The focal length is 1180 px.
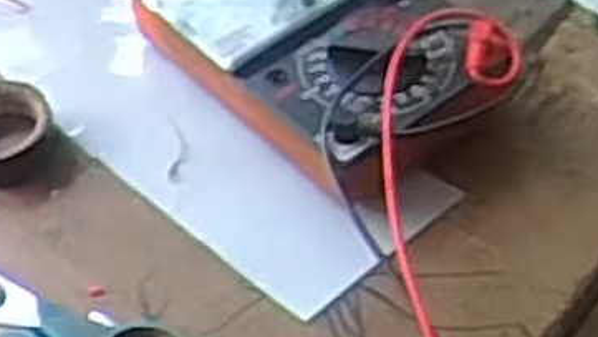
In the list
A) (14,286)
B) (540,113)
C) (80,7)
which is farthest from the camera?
(80,7)

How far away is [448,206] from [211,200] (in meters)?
0.096

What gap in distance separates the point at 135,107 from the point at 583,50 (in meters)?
0.206

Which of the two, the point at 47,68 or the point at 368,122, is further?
the point at 47,68

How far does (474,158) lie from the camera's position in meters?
0.495

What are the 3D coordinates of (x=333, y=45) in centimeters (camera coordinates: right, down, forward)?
(1.5, -5.2, 49.8)

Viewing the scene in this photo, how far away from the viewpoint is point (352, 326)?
0.442 m

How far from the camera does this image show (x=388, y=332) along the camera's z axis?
1.441 feet

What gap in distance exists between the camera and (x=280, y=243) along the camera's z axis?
1.536ft

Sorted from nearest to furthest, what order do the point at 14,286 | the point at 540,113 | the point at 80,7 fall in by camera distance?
the point at 14,286, the point at 540,113, the point at 80,7

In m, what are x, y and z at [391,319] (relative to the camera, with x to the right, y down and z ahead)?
(0.034, 0.056, 0.443)

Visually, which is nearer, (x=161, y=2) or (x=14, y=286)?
(x=14, y=286)

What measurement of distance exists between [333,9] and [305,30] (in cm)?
1.8

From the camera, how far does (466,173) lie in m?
0.490

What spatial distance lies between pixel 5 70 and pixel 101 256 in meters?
0.126

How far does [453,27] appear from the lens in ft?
1.631

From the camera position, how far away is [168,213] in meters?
0.482

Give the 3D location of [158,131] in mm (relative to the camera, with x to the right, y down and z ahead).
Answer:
(-61, -16, 511)

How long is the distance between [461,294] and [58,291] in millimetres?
154

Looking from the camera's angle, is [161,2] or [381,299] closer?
[381,299]

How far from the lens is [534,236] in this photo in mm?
466

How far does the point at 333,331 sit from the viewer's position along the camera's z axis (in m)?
0.440

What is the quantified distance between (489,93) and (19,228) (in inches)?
7.80
